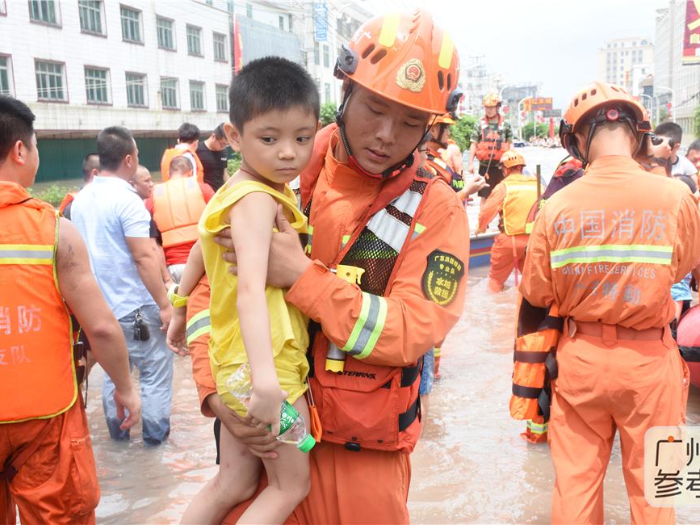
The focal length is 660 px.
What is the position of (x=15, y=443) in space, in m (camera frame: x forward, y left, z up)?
(2.84, 1.45, -0.78)

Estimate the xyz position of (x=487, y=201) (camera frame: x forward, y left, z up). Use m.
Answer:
(8.92, -1.86, 0.83)

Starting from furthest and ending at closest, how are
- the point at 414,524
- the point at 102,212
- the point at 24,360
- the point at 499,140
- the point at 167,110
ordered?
the point at 167,110 > the point at 499,140 > the point at 102,212 > the point at 414,524 > the point at 24,360

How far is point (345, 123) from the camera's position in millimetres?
2213

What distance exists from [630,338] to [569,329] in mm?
300

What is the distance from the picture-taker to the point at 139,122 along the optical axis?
95.5ft

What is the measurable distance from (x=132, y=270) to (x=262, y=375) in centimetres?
378

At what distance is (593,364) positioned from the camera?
3.18m

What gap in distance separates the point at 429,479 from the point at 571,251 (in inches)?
91.0

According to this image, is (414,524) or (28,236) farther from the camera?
(414,524)

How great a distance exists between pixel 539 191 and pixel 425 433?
3.47m

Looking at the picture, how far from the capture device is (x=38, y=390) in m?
2.84

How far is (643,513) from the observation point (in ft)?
10.1

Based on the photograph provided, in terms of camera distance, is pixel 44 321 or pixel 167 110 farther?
pixel 167 110

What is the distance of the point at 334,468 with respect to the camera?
219 cm

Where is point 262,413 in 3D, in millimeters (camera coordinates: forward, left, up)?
(1815, 241, -419)

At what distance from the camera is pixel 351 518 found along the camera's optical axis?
7.09ft

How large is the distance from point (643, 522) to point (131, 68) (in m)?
29.1

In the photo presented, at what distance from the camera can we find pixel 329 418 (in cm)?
207

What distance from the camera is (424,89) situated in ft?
6.79

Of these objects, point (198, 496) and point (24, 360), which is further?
point (24, 360)

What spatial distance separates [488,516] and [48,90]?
24679 mm

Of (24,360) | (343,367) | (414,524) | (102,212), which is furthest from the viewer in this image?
(102,212)
